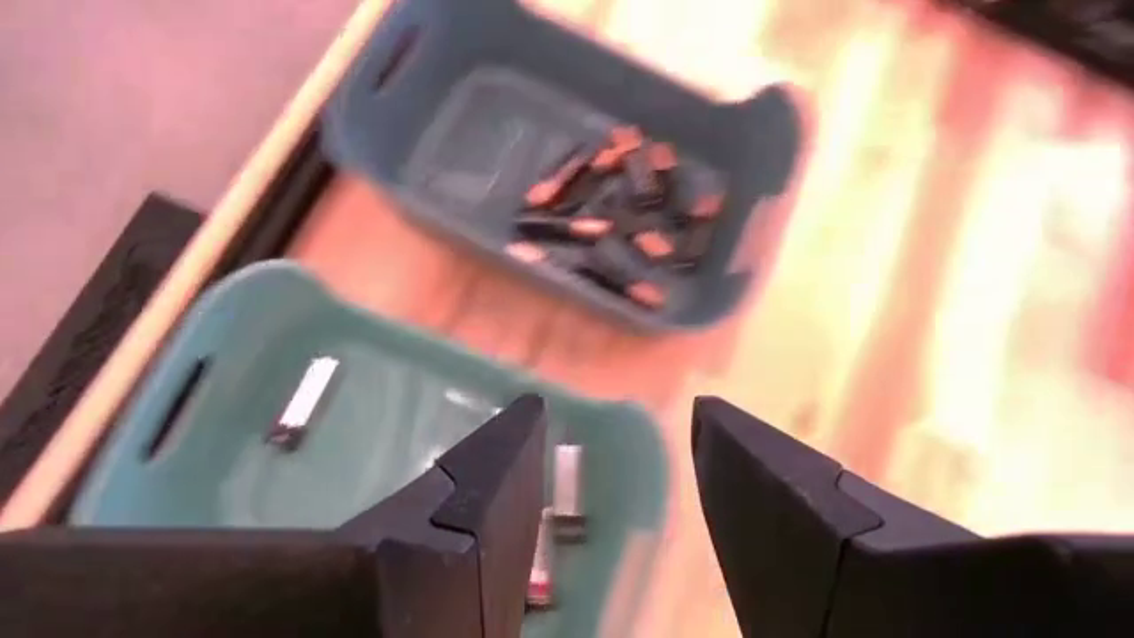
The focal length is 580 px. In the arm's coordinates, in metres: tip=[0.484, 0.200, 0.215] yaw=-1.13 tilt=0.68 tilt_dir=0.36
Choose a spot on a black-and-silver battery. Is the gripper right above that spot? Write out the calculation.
Black-and-silver battery: at (569, 451)
Going straight down, the gripper lands at: (568, 485)
Offset right in the image ~ 0.000 m
Offset up in the image ~ 0.017 m
Image right, in the arm's axes = (cos(yaw), sin(yaw)) = (cos(-1.13), sin(-1.13)) = (0.427, -0.904)
Image up, in the arm's axes = (-sin(yaw), cos(yaw)) = (0.904, 0.427)
Move = offset right * image right + offset up * image up = 0.000 * (0.427, -0.904) + 0.017 * (0.904, 0.427) = (0.015, 0.007) m
New position = tip + move = (0.484, 0.200) + (0.015, 0.007) = (0.499, 0.207) m
Distance to move = sqrt(0.015**2 + 0.007**2) = 0.017 m
Lined up (within 0.02 m)? 0.017 < 0.02, so yes
